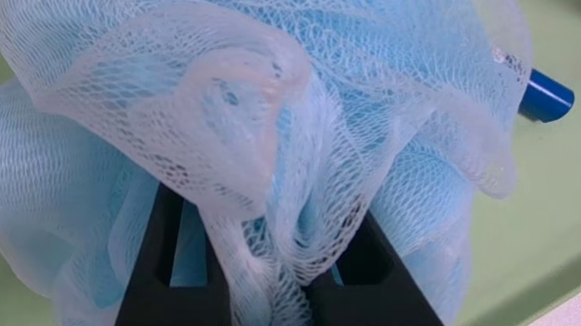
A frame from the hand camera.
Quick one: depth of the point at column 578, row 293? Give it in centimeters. 27.0 cm.
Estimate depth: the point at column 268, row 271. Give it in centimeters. 10.8 cm from the camera.
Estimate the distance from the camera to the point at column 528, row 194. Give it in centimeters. Around 26.9 cm.
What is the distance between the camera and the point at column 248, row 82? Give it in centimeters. It's roughly 10.6 cm from the lens.
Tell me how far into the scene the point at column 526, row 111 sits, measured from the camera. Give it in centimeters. Close to 26.1 cm.
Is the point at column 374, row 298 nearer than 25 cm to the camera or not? yes
